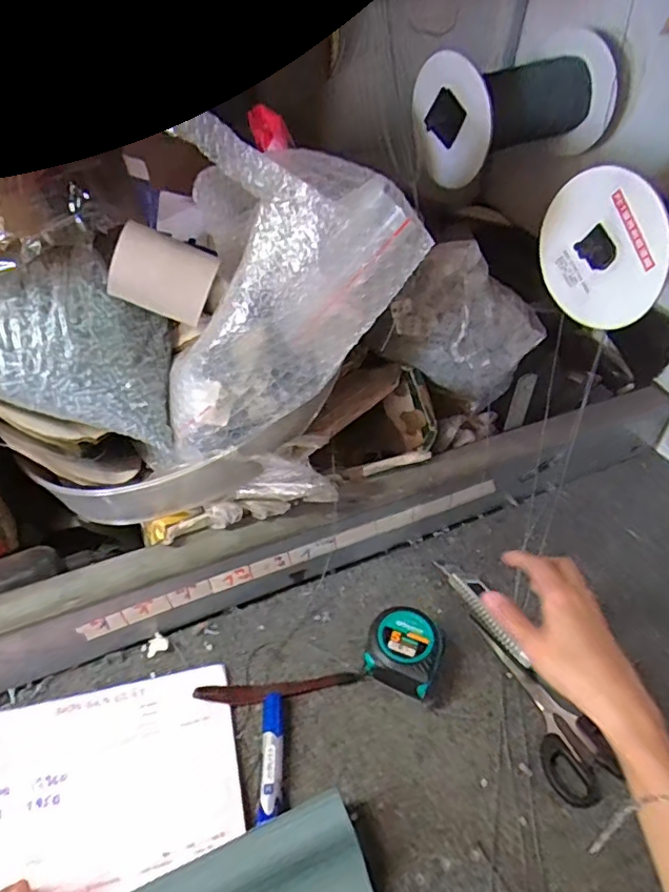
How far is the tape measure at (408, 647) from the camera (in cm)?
50.3
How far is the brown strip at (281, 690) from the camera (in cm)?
48.8
